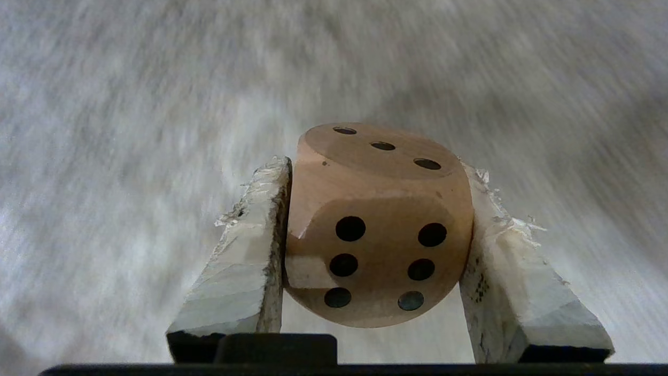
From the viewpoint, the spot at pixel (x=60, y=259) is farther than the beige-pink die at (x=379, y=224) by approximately 154mm.
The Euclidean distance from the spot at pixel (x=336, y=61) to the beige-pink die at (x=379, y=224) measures 83mm.
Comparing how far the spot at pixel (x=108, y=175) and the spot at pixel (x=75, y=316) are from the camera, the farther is the spot at pixel (x=75, y=316).
